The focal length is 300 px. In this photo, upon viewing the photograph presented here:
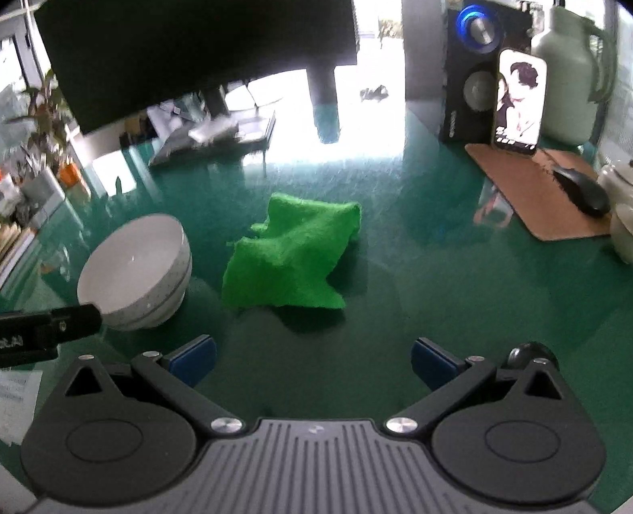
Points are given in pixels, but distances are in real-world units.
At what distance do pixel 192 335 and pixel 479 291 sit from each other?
0.228m

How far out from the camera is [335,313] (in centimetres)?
21.6

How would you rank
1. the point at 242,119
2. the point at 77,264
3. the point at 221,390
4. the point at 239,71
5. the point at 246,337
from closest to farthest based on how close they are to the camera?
the point at 221,390
the point at 246,337
the point at 77,264
the point at 239,71
the point at 242,119

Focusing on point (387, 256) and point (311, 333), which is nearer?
point (311, 333)

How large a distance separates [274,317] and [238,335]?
0.101 feet

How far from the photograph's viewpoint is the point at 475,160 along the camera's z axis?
1.122 feet

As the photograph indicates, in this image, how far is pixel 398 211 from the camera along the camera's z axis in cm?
28.7

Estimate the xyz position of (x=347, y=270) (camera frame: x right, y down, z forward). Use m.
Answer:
(0.025, 0.011, 0.243)

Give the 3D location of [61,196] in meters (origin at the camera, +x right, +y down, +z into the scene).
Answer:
(-0.552, -0.138, 0.465)

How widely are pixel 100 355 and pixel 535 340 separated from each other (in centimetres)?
36.0

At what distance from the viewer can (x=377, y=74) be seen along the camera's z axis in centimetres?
79.5

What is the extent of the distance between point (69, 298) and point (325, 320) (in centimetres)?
30.5

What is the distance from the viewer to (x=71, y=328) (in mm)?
105

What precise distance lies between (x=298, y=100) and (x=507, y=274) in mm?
694

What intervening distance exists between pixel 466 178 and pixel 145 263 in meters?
0.351

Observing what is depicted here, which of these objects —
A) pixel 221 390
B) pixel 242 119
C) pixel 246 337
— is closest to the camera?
pixel 221 390

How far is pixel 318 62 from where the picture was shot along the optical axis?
369mm

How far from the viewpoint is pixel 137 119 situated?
5.060ft

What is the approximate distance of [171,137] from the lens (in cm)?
51.0

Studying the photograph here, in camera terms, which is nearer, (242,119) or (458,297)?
(458,297)

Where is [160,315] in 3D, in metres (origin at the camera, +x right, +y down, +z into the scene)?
(-0.113, 0.041, 0.194)

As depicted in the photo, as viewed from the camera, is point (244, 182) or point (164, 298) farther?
point (244, 182)

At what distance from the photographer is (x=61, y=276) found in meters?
0.296
